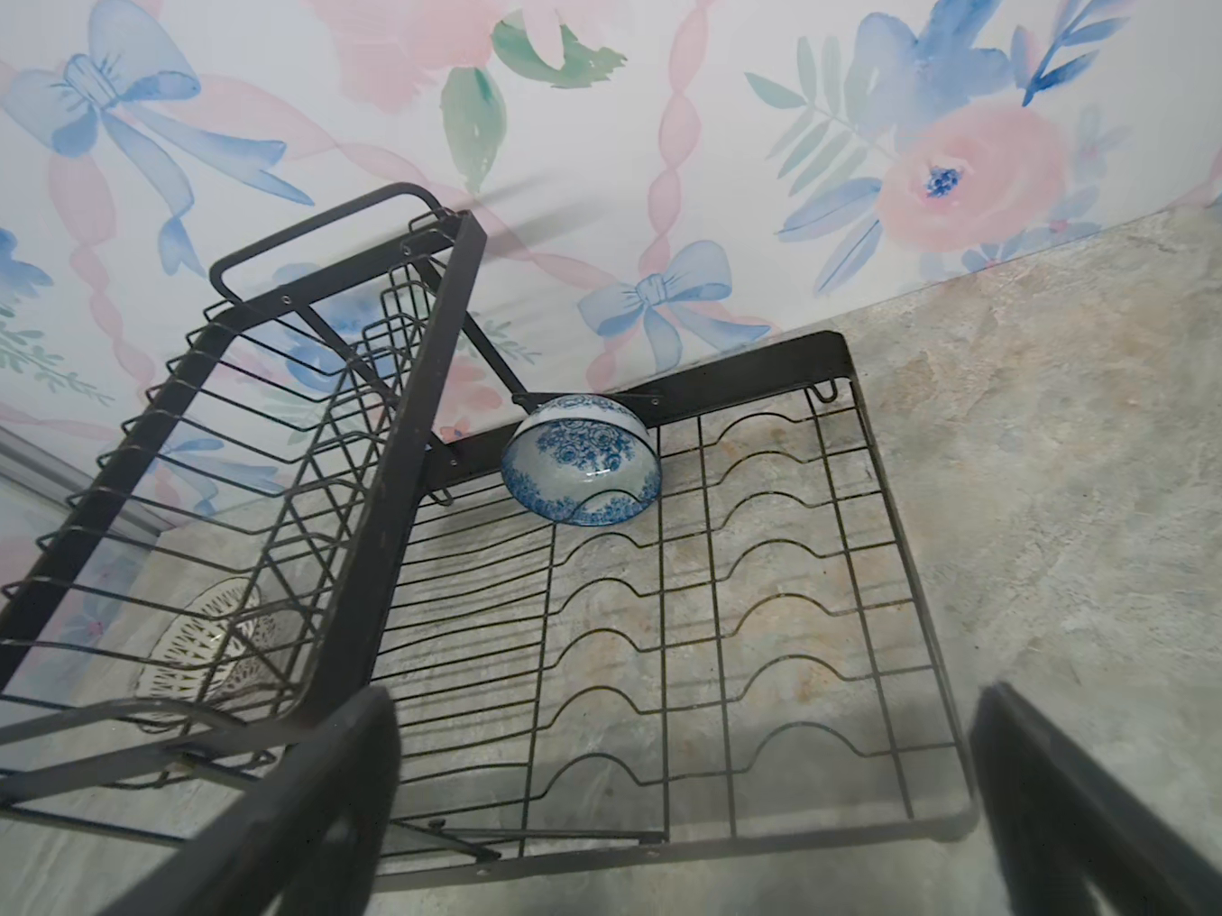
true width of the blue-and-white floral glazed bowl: 12 centimetres
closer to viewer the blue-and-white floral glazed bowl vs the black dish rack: The black dish rack
